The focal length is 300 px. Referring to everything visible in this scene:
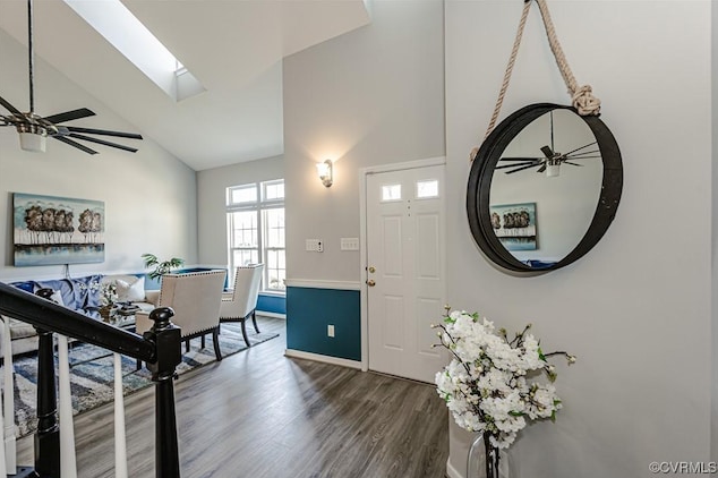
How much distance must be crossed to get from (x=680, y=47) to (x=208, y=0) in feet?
11.9

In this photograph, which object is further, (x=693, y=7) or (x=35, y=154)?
(x=35, y=154)

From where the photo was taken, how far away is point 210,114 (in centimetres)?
468

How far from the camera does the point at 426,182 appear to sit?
282 centimetres

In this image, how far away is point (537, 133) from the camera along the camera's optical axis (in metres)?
1.27

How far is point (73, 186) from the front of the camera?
4560 mm

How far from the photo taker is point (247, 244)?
19.0 feet

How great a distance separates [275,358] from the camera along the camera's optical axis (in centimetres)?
339

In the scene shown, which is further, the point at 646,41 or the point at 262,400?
the point at 262,400

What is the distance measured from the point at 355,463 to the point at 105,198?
5528mm

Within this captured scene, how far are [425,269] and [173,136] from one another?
5.11 m

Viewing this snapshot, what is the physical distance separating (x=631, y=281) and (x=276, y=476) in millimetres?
1922

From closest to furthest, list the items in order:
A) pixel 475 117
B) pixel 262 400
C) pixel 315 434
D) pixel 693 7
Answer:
pixel 693 7 < pixel 475 117 < pixel 315 434 < pixel 262 400

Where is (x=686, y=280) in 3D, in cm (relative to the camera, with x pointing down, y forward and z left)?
(14, 102, -109)

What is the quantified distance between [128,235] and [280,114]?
11.1 ft

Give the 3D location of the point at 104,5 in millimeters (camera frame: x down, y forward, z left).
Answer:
(-2832, 3692, 3082)

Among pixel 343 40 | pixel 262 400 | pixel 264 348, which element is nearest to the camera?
pixel 262 400

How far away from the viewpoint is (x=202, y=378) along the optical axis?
286 cm

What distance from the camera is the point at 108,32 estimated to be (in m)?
3.73

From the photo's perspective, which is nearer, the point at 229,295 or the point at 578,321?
the point at 578,321

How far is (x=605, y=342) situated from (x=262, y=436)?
2005 mm

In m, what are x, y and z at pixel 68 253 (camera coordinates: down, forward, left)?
(0.21, 4.47, 4.28)

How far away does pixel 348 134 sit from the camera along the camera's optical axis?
315 cm
